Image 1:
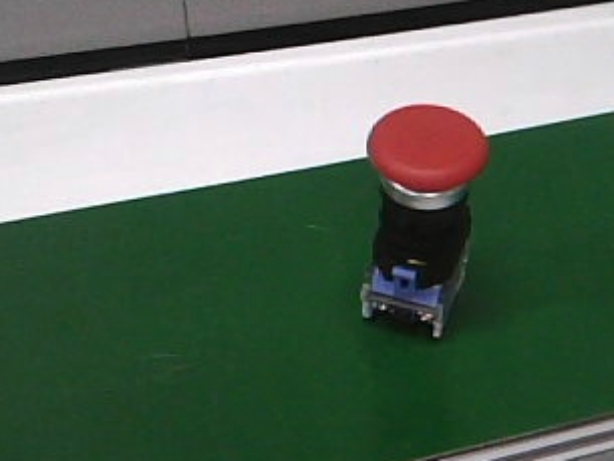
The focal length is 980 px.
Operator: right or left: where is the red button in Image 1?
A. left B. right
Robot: B.
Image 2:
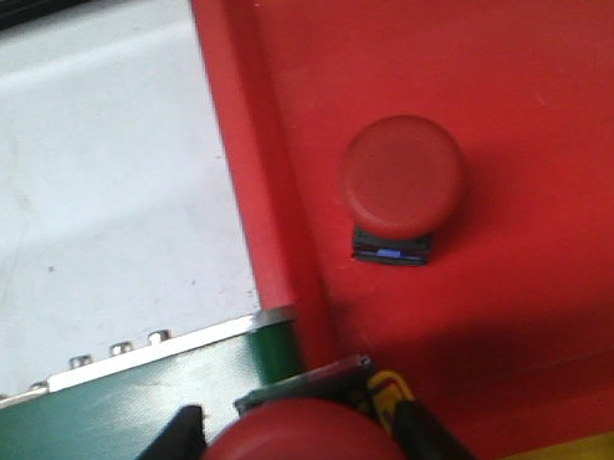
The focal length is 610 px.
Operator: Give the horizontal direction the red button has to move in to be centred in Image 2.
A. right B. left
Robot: B.
